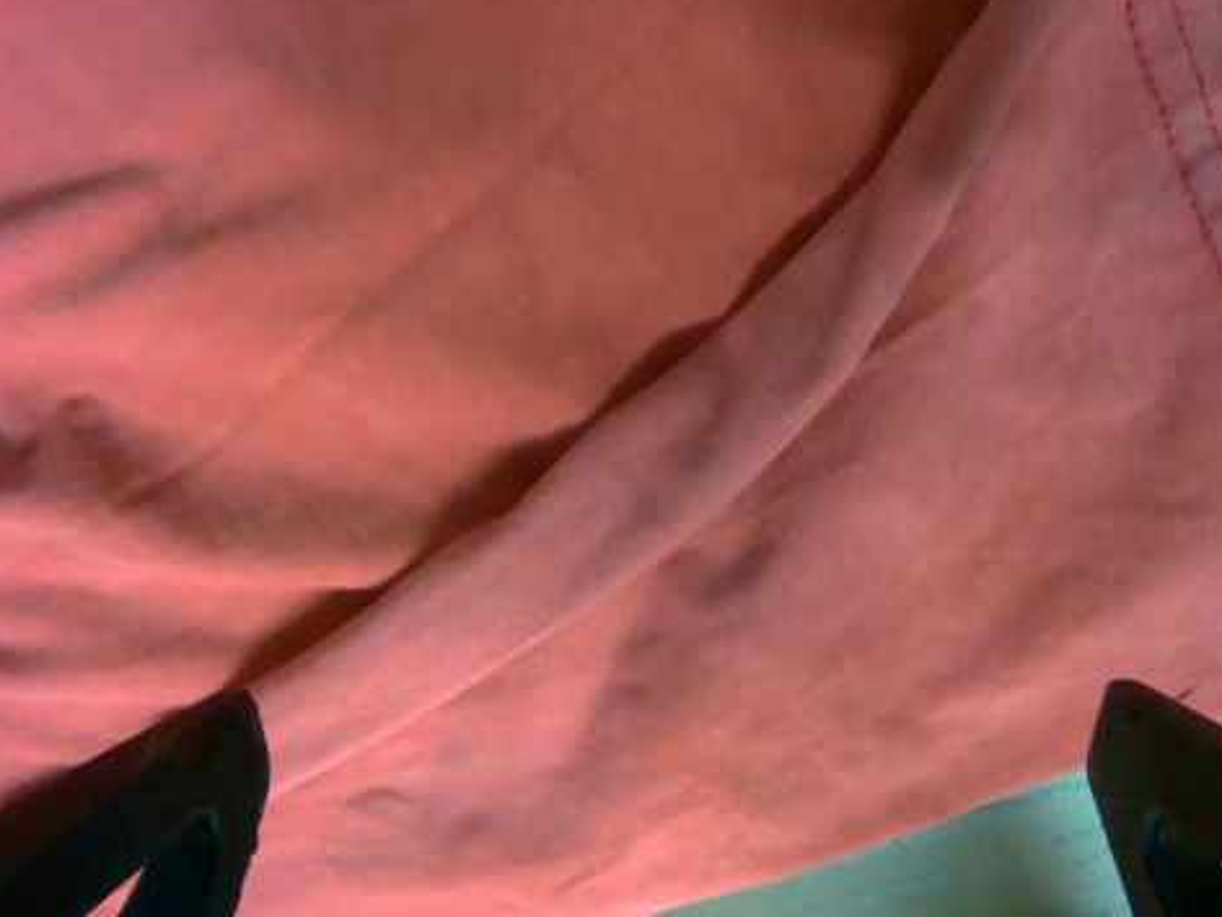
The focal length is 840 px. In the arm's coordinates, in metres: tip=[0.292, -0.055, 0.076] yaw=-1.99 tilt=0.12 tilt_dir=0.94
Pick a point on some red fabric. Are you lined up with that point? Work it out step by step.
Red fabric: pixel (664, 387)
Where the gripper would land: (719, 475)
Offset right in the picture ≈ -0.013 m
Offset up in the picture ≈ 0.014 m
Picture right, in the arm's axes = (cos(yaw), sin(yaw)) = (cos(-1.99), sin(-1.99)) = (-0.407, -0.913)
Picture up, in the arm's axes = (-sin(yaw), cos(yaw)) = (0.913, -0.407)
Move = offset right × picture right + offset up × picture up = -0.013 × (-0.407, -0.913) + 0.014 × (0.913, -0.407) = (0.018, 0.006) m
New position = tip + move = (0.292, -0.055) + (0.018, 0.006) = (0.310, -0.049) m
Distance to move = √(0.018² + 0.006²) = 0.019 m
Lined up (within 0.02 m)? 0.019 < 0.02, so yes
